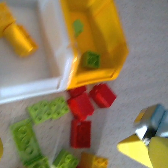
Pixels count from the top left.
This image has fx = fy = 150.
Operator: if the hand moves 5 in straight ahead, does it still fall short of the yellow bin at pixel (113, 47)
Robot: yes
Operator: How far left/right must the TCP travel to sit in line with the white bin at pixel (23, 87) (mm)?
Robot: left: 73 mm
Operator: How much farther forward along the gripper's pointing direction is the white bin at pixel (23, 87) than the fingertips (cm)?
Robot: about 11.9 cm
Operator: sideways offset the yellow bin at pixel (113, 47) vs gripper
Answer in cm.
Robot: right: 7.5 cm
